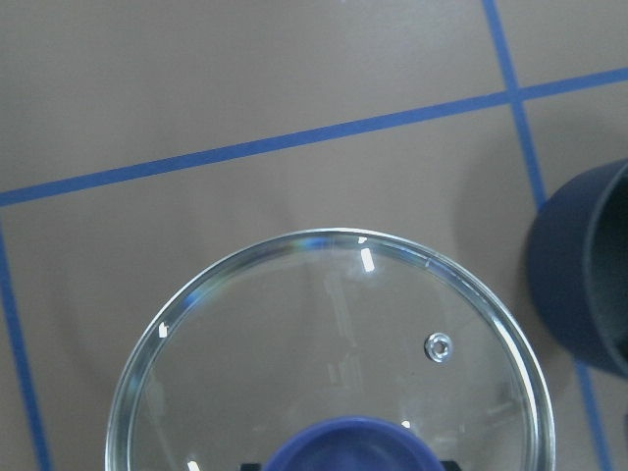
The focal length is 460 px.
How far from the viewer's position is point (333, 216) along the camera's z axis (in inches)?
13.08

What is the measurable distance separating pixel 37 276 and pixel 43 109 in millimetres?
121

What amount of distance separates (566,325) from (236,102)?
0.905 ft

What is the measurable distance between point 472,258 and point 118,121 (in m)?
0.28

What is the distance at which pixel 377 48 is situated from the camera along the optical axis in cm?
33.5

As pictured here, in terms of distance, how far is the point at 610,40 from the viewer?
33.8 cm

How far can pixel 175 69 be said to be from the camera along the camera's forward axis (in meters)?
0.33

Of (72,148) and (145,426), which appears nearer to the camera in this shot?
(145,426)

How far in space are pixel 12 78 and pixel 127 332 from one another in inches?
8.01

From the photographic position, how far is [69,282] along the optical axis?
33.0 cm

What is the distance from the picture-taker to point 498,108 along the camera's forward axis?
0.34 metres

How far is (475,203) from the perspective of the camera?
1.100ft

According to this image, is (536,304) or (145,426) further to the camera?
(536,304)

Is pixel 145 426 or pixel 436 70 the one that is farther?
pixel 436 70

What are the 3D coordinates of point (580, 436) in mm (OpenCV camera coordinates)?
(197, 147, 336)

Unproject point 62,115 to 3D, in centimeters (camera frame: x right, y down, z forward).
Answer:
(-18.3, -8.9, 33.0)

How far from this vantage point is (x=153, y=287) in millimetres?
331

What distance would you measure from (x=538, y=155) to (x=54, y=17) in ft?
1.21

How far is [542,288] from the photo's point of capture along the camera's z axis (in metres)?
0.32

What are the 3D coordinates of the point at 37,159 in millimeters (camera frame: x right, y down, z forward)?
(-201, -57, 330)

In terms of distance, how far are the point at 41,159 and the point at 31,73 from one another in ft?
0.21
